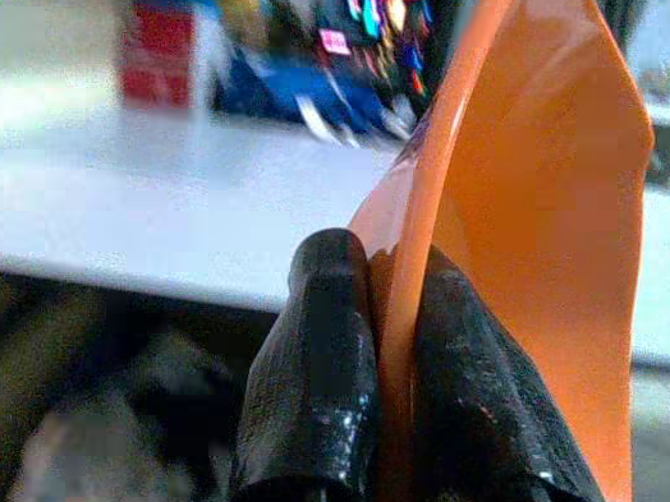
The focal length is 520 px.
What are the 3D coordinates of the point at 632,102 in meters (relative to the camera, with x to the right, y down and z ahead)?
(0.090, -0.045, 0.155)

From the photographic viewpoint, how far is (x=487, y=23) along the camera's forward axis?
0.075 meters

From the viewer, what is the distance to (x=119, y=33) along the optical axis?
3.004ft

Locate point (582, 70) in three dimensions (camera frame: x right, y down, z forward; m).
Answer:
(0.069, -0.050, 0.142)

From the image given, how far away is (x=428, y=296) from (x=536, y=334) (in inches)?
5.39

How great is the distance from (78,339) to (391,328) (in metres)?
0.900

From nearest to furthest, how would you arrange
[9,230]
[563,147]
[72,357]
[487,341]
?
[487,341], [563,147], [9,230], [72,357]

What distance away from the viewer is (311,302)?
0.215ft

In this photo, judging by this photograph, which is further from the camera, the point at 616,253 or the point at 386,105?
the point at 386,105

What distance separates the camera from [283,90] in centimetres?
102.4

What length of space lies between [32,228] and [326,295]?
409 millimetres

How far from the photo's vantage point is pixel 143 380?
0.859 metres

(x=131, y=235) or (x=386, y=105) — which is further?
(x=386, y=105)

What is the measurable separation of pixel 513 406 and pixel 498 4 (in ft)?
0.190

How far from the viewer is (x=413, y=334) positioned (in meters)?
0.066

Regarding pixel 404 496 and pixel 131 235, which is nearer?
pixel 404 496

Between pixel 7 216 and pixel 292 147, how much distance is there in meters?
0.472

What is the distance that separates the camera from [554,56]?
0.134 meters

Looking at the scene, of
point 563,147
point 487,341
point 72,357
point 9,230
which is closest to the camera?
point 487,341

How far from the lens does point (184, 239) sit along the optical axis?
1.407 feet

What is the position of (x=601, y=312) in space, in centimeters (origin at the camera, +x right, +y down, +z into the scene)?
(9.7, 2.2, 19.0)

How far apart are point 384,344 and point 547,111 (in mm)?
120

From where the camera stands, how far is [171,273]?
0.373 m
